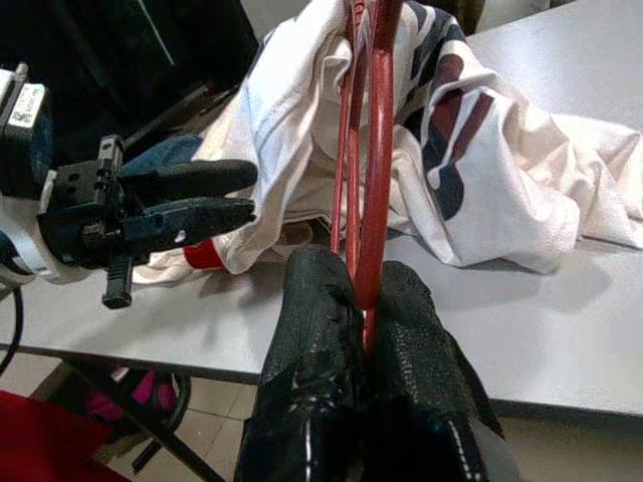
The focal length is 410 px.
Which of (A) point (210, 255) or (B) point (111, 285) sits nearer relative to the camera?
(B) point (111, 285)

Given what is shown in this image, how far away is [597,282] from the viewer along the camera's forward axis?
21.0 cm

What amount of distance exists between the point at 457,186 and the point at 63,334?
394 millimetres

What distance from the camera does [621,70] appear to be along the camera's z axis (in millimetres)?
375

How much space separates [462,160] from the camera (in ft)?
0.820

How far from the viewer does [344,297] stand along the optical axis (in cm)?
6.8

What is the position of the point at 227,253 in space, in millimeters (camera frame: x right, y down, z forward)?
(-65, 11, 290)

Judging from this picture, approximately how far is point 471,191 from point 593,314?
0.095 meters

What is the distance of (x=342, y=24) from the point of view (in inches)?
8.24

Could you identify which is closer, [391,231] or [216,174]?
[216,174]

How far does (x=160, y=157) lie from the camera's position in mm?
650

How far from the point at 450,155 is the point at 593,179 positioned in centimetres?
8.7

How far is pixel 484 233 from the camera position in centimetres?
25.2

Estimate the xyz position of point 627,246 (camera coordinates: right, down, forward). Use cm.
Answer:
(16.7, 0.4, 22.0)

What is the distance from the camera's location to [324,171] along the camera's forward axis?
0.917ft

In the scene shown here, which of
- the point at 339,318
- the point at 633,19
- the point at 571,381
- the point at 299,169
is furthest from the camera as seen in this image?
the point at 633,19

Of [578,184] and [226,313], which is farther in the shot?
[226,313]

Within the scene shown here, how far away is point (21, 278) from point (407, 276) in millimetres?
248

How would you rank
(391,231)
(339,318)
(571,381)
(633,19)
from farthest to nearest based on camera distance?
(633,19), (391,231), (571,381), (339,318)

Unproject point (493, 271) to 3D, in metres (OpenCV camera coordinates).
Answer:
(0.104, 0.020, 0.241)

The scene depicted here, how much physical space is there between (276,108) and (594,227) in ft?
0.633

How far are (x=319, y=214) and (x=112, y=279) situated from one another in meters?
0.147

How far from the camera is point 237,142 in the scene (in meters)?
0.266
